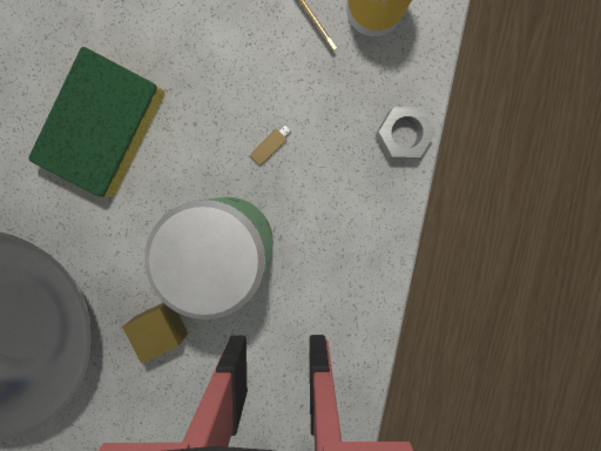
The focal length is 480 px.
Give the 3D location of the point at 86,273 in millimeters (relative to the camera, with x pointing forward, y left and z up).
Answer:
(403, 179, -40)

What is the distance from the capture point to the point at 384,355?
1.346 feet

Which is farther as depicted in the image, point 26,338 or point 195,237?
point 26,338

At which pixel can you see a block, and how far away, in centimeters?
[155,331], 37.4 centimeters

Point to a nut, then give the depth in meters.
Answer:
(419, 126), 0.382 meters

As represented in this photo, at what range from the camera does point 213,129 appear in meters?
0.40

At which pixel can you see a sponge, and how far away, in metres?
(96, 123), 0.365 metres

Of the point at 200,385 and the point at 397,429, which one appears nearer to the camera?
the point at 200,385

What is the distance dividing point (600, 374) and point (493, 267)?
1.288ft

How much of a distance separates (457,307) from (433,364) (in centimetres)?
15.8

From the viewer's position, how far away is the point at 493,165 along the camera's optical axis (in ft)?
3.88

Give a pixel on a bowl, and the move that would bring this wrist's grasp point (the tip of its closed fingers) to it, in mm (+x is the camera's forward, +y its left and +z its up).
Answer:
(38,337), offset (250, 212, -50)

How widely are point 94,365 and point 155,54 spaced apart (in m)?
0.26

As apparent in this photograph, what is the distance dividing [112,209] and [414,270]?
0.92m

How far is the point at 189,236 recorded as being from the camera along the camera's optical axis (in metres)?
0.29

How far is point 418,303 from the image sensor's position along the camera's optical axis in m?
1.21

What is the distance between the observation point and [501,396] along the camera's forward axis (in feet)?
4.03

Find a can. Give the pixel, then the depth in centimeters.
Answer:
[208, 256], 29.2 centimeters

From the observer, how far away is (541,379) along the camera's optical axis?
1.23 m

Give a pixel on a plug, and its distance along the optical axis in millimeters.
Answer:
(270, 145), 391 millimeters

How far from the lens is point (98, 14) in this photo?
15.23 inches

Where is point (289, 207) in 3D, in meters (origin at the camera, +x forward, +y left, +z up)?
(0.400, 0.009, 0.015)

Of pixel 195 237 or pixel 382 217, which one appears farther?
pixel 382 217
